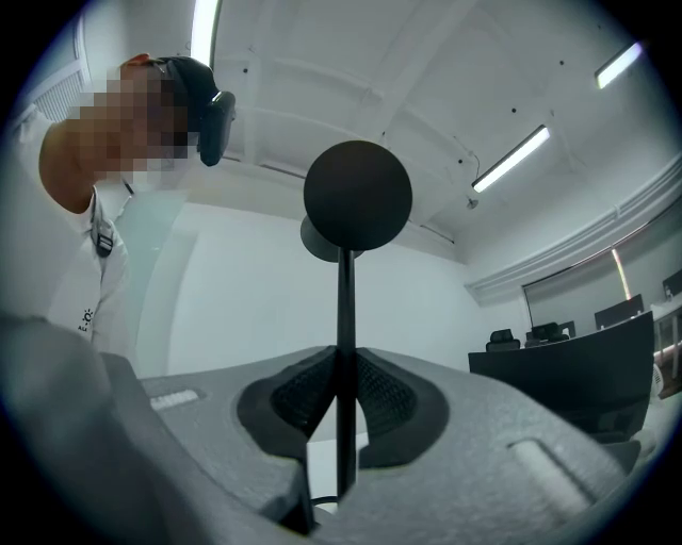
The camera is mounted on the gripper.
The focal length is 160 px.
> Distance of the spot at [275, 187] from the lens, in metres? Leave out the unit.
1.950
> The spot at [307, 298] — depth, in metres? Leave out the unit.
1.422
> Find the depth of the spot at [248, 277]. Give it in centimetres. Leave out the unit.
130.0
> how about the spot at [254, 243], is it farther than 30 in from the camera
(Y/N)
Y
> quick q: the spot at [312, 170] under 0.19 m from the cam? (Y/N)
Y
